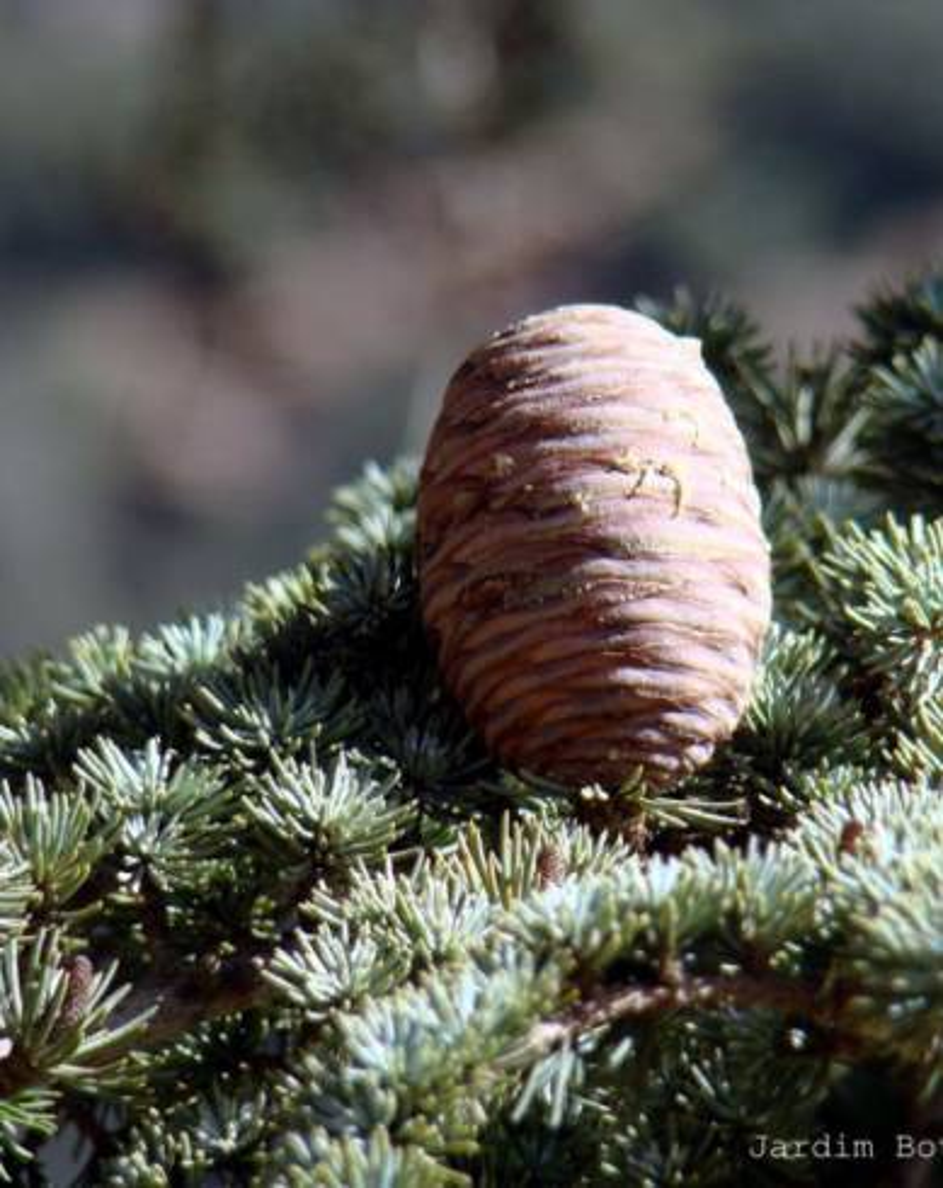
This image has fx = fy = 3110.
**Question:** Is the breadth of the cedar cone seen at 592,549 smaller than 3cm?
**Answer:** Nope

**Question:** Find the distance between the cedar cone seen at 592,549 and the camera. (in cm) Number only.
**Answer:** 51

